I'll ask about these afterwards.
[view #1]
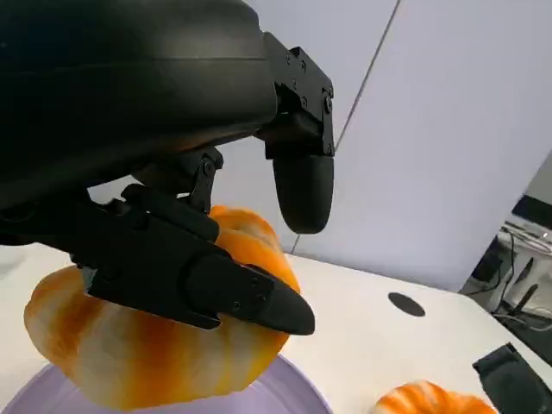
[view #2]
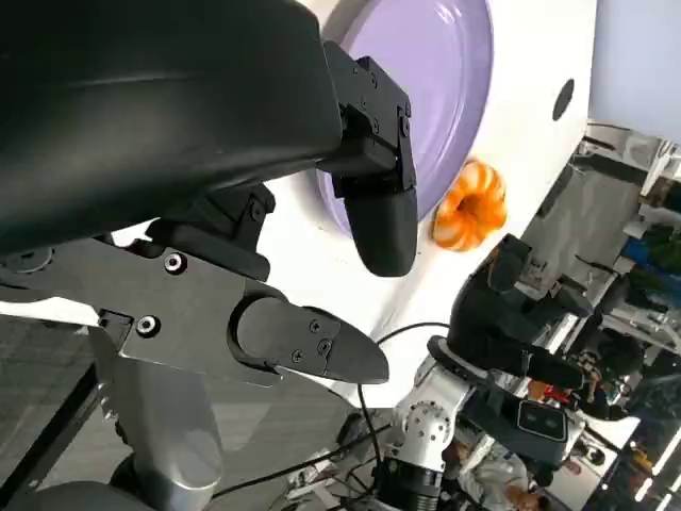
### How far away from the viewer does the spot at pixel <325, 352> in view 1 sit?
Around 13.3 inches.

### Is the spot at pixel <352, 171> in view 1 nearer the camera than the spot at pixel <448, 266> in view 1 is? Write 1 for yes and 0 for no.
1

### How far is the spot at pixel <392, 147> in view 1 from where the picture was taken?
Around 19.6 inches.

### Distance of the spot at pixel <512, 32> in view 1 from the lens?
Around 17.9 inches.

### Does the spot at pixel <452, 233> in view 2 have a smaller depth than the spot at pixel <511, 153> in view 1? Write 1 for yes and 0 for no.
1

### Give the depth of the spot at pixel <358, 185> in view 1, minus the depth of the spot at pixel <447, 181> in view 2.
5.6 inches.

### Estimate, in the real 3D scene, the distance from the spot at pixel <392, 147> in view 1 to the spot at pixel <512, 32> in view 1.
Around 8.5 inches.

